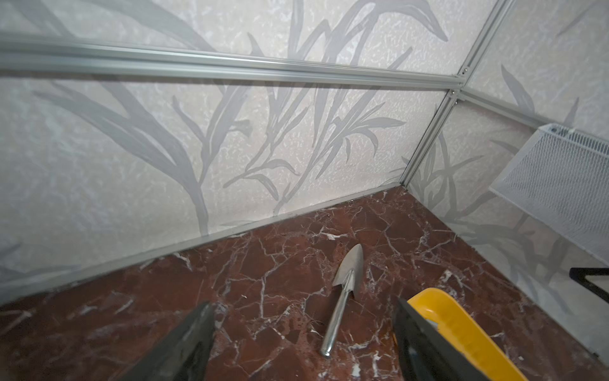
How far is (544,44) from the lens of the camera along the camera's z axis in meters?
0.544

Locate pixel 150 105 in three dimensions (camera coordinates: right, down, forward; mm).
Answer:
(-252, -129, 351)

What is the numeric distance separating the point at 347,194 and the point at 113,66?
2.294 ft

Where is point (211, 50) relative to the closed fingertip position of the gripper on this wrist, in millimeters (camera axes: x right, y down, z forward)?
(-150, -263, 253)

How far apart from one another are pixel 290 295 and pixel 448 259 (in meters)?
0.495

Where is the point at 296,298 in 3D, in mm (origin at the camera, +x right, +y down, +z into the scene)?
(-17, 229, 480)

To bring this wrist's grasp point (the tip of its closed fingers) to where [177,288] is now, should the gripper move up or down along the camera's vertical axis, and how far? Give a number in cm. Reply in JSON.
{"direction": "down", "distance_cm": 14.5}

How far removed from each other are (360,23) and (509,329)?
2.463ft

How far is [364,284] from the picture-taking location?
1.757ft

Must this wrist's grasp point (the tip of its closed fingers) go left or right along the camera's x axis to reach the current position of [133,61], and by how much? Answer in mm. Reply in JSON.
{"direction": "left", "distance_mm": 227}

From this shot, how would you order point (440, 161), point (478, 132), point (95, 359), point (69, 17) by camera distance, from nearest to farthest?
point (69, 17) → point (95, 359) → point (478, 132) → point (440, 161)

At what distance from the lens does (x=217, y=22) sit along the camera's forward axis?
1.084 feet

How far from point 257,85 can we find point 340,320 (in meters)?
0.471

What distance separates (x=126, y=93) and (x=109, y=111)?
38 millimetres

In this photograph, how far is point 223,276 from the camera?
486 millimetres

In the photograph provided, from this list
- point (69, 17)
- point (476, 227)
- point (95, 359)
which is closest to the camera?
point (69, 17)

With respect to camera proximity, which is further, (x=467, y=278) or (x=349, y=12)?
(x=467, y=278)

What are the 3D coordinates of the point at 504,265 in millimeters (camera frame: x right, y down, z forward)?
(659, 233, 699)

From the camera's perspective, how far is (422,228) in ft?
2.386

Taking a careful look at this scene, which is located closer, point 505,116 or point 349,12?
point 349,12

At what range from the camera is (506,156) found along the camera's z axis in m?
0.648

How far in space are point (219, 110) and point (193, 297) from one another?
360 millimetres

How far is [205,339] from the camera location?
0.086 metres

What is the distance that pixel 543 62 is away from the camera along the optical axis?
55.0cm

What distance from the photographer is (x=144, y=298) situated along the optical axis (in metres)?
0.426

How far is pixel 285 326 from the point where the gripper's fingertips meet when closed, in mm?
402
